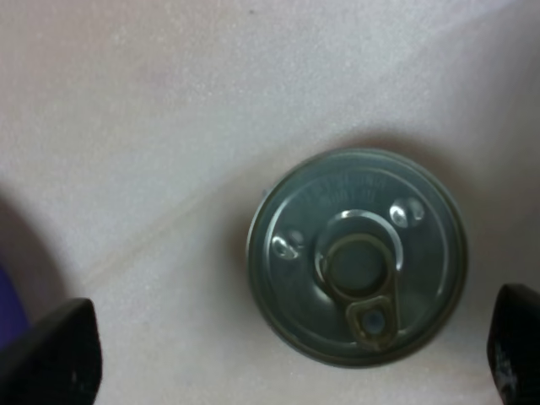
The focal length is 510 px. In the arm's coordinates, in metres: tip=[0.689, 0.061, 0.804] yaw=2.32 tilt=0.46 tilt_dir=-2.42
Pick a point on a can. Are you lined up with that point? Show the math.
Can: pixel (321, 252)
Going straight down, the gripper lands at: (281, 304)
Offset right in the image ~ 0.014 m
Offset up in the image ~ 0.017 m
Image right, in the arm's axes = (cos(yaw), sin(yaw)) = (cos(2.32), sin(2.32)) = (-0.681, 0.732)
Image up, in the arm's axes = (-sin(yaw), cos(yaw)) = (-0.732, -0.681)
Move = offset right * image right + offset up * image up = 0.014 * (-0.681, 0.732) + 0.017 * (-0.732, -0.681) = (-0.022, -0.001) m
Target = tip + move = (0.689, 0.061) + (-0.022, -0.001) = (0.667, 0.060) m
Distance to move = sqrt((-0.022)**2 + (-0.001)**2) = 0.022 m
Lined up (within 0.02 m)? 0.022 >= 0.02, so no
